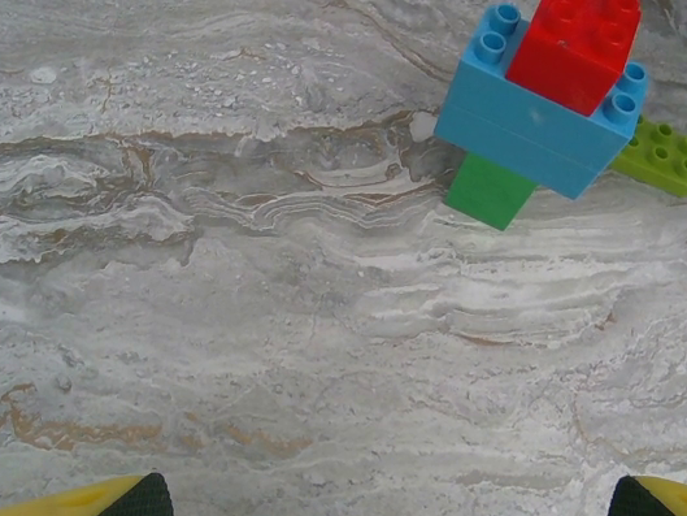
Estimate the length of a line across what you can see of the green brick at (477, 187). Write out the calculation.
Real size ≈ 3.2 cm
Endpoints: (454, 176), (520, 208)
Size in pixels = √((520 - 454)² + (208 - 176)²) = 73 px
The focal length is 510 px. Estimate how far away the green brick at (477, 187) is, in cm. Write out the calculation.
Depth = focal length · real size / size in pixels = 510 · 3.2 / 73 = 22.4 cm
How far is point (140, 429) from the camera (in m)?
0.184
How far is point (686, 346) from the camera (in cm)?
23.3
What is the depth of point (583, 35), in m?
0.154
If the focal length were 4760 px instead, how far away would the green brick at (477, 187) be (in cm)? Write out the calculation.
Depth = focal length · real size / size in pixels = 4760 · 3.2 / 73 = 208.7 cm
